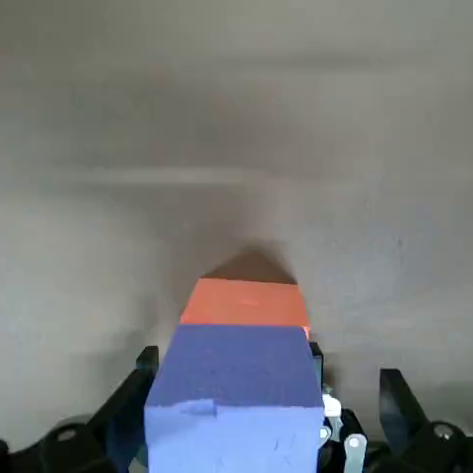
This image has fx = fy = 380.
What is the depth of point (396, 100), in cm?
22.4
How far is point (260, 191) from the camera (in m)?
0.229
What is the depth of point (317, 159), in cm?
22.7
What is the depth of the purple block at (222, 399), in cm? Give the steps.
Actual size ≈ 5.2 cm
Edges: (148, 399), (321, 399)
Apparent size = 321 - 148 = 173 px
Distance from the camera = focal length · actual size / apparent size = 380 · 5.2 / 173 = 11.4 cm
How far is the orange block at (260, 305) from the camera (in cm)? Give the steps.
Actual size ≈ 6.0 cm
Edges: (190, 298), (306, 311)
Apparent size = √((306 - 190)² + (311 - 298)²) = 117 px
Distance from the camera = focal length · actual size / apparent size = 380 · 6.0 / 117 = 19.5 cm
